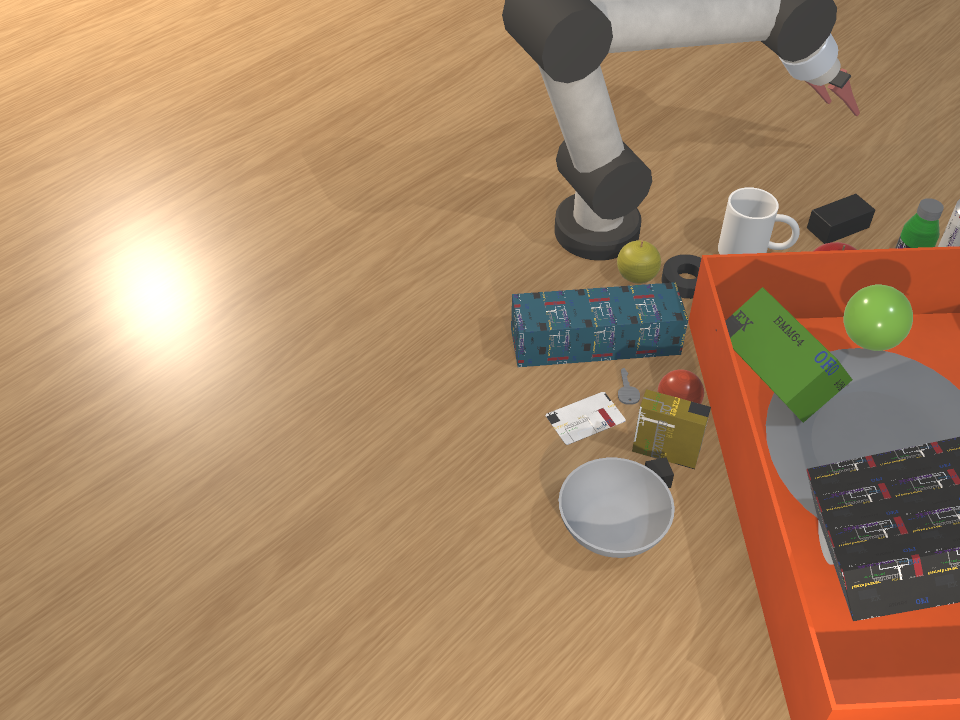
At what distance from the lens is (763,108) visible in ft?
5.81

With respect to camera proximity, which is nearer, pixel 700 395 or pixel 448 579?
pixel 448 579

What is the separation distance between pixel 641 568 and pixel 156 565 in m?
0.54

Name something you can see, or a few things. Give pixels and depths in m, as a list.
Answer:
- box [598, 324]: 1.338 m
- mug [751, 229]: 1.459 m

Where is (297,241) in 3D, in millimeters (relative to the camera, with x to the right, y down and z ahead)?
(-265, -172, 1544)

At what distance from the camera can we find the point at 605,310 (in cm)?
135.5

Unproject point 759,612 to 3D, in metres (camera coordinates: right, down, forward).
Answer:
(0.300, 0.271, 1.141)

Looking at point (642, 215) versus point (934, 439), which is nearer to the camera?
point (934, 439)

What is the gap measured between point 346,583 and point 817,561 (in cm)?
52.1

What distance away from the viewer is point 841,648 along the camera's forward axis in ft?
3.64

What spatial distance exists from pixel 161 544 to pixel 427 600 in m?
0.31

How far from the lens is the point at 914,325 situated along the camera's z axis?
4.681 feet

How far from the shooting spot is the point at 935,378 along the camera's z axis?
129.8cm

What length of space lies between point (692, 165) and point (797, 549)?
27.63 inches

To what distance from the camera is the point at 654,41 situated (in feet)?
4.30

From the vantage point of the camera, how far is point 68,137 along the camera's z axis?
1713 millimetres

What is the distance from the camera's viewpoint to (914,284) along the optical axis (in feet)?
4.59

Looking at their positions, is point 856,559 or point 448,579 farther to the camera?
point 448,579
